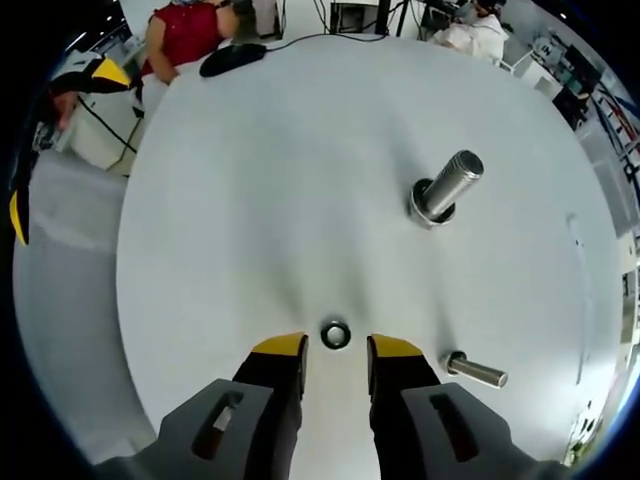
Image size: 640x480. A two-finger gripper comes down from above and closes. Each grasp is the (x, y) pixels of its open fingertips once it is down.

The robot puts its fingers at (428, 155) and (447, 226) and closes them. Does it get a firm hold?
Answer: Yes

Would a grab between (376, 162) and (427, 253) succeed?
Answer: No

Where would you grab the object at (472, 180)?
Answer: [[419, 166], [471, 213]]

